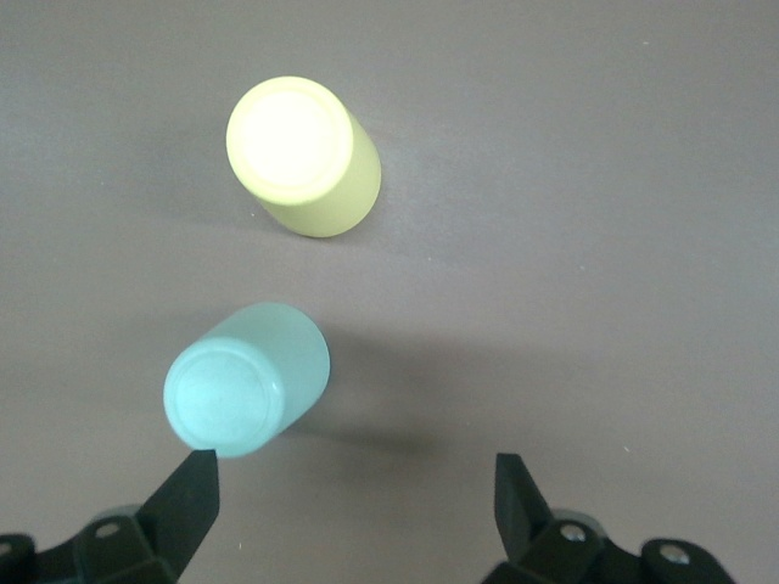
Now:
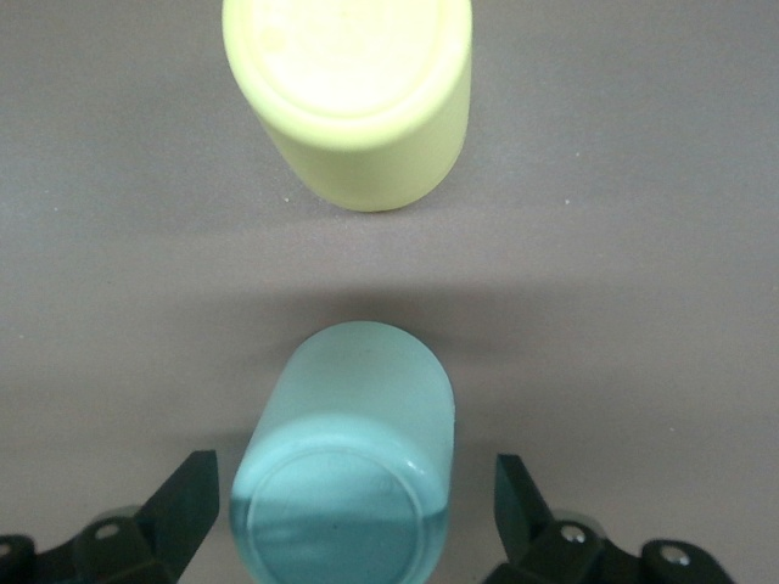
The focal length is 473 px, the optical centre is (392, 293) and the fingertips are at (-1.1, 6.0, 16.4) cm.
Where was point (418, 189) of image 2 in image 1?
[334, 229]
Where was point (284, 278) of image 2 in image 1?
[239, 264]
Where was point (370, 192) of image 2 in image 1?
[302, 226]
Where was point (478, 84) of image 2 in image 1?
[389, 173]
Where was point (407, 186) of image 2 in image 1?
[322, 227]
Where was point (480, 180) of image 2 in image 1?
[378, 232]
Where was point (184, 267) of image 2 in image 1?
[176, 241]
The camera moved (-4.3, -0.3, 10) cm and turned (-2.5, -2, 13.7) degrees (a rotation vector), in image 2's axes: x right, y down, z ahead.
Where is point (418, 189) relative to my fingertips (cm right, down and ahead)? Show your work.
Match in image 1: (334, 229)
Lens distortion: small
Corrected for the turn = (334, 229) rotated by (2.5, 2, -13.7) degrees = (334, 222)
Parallax in x = 334 - 418 = -84 px
Pixels from centre = 334 - 392 = -58 px
Depth = (focal length × move right - pixels from centre × move ahead) / parallax = (473 × (-4.3) - (-58) × 10) / (-84) = (-2033.9 - (-580)) / (-84) = -1453.9 / (-84) = 17.3 cm
Right of the camera = (x - centre x) × depth / focal length = (418 - 392) × 17.3 / 473 = 1.0 cm
Down from the camera = (y - centre y) × depth / focal length = (189 - 293) × 17.3 / 473 = -3.8 cm
From the fingertips = (right, down, depth) - fingertips = (1.0, -3.8, 17.3) - (-1.1, 6.0, 16.4) = (2.1, -9.8, 0.9) cm
Between the fingers? no
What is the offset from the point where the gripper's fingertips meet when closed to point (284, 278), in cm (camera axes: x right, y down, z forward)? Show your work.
Match in image 1: (239, 264)
Lens distortion: small
Corrected for the turn = (239, 264) rotated by (2.5, 2, -13.7) degrees = (252, 279)
Parallax in x = 252 - 284 = -32 px
Pixels from centre = 252 - 392 = -140 px
Depth = (focal length × move right - pixels from centre × move ahead) / parallax = (473 × (-4.3) - (-140) × 10) / (-32) = (-2033.9 - (-1400)) / (-32) = -633.9 / (-32) = 19.8 cm
Right of the camera = (x - centre x) × depth / focal length = (284 - 392) × 19.8 / 473 = -4.5 cm
Down from the camera = (y - centre y) × depth / focal length = (278 - 293) × 19.8 / 473 = -0.6 cm
From the fingertips = (right, down, depth) - fingertips = (-4.5, -0.6, 19.8) - (-1.1, 6.0, 16.4) = (-3.4, -6.6, 3.4) cm
Between the fingers? no
